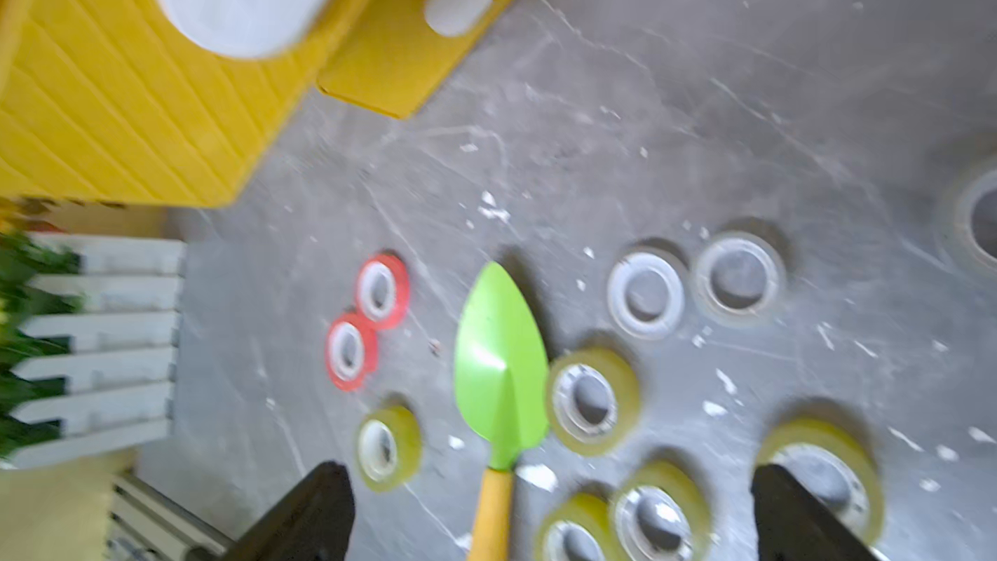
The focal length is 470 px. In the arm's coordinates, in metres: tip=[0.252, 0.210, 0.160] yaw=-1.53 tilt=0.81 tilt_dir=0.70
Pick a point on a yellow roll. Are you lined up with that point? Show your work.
Yellow roll: at (388, 449)
Where the gripper would land if lowered vertically: (719, 377)
Gap right in the image ≈ -0.225 m
Gap up in the image ≈ -0.067 m
Image right, in the arm's axes = (cos(yaw), sin(yaw)) = (cos(-1.53), sin(-1.53)) = (0.041, -0.999)
Image up, in the arm's axes = (-sin(yaw), cos(yaw)) = (0.999, 0.041)
Move = gap right × image right + gap up × image up = -0.225 × (0.041, -0.999) + (-0.067) × (0.999, 0.041) = (-0.076, 0.222) m
Goal = tip + move = (0.252, 0.210) + (-0.076, 0.222) = (0.176, 0.432) m
Length of the move = √((-0.076)² + 0.222²) = 0.235 m
Lined up (within 0.02 m)? 0.235 ≥ 0.02, so no
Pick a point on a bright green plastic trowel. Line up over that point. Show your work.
Bright green plastic trowel: at (500, 349)
Where the gripper would land if lowered vertically: (719, 377)
Gap right in the image ≈ -0.126 m
Gap up in the image ≈ 0.004 m
Image right, in the arm's axes = (cos(yaw), sin(yaw)) = (cos(-1.53), sin(-1.53)) = (0.041, -0.999)
Image up, in the arm's axes = (-sin(yaw), cos(yaw)) = (0.999, 0.041)
Move = gap right × image right + gap up × image up = -0.126 × (0.041, -0.999) + 0.004 × (0.999, 0.041) = (-0.001, 0.126) m
Goal = tip + move = (0.252, 0.210) + (-0.001, 0.126) = (0.251, 0.336) m
Length of the move = √((-0.001)² + 0.126²) = 0.126 m
Lined up already (within 0.02 m)? 0.126 ≥ 0.02, so no
